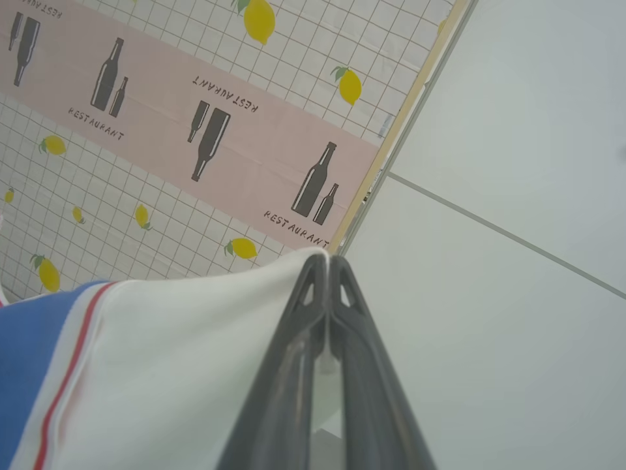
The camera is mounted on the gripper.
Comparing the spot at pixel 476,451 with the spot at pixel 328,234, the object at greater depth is the spot at pixel 476,451.
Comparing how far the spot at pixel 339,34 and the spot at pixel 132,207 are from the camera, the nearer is the spot at pixel 339,34.
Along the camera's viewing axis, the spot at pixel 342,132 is 73.4 cm out.
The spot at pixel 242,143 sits 77.3 cm from the camera.
